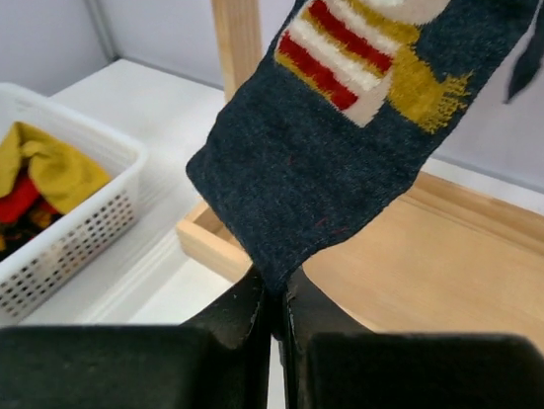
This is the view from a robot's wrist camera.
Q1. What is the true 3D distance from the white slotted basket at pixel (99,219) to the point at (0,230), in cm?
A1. roughly 13.1cm

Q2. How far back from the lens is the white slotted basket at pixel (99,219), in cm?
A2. roughly 43.1cm

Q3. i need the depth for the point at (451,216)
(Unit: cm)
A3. roughly 47.5cm

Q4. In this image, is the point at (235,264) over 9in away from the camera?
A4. yes

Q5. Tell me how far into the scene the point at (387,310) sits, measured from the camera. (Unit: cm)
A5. roughly 40.0cm

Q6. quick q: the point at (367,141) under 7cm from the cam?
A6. no

